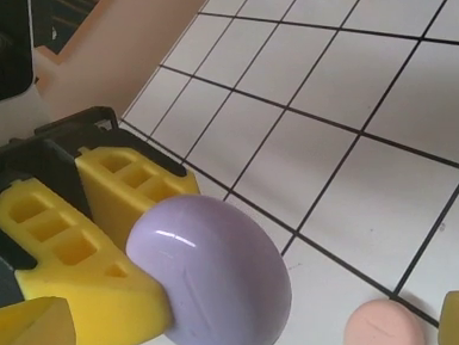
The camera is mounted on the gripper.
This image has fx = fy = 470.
### fingertips—the pink case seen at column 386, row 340 distance? (Unit: inches) A rough figure will do.
About 9 inches.

